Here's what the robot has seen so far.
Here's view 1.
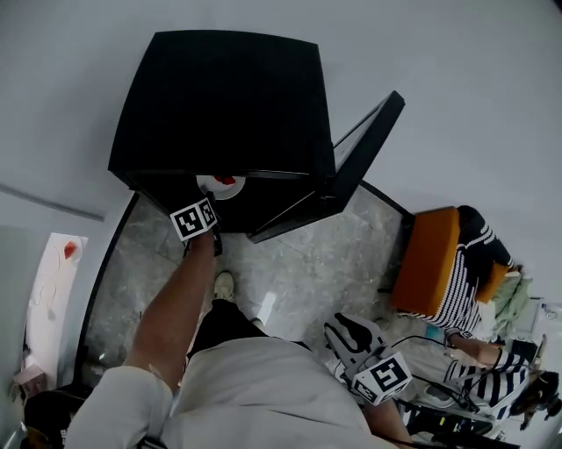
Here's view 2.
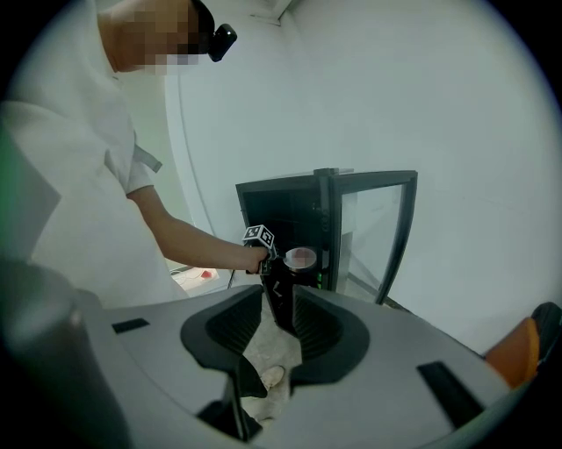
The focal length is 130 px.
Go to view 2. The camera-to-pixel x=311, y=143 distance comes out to 980mm.
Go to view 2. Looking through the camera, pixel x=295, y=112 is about 854mm away.
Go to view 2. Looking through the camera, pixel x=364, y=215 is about 332mm away.
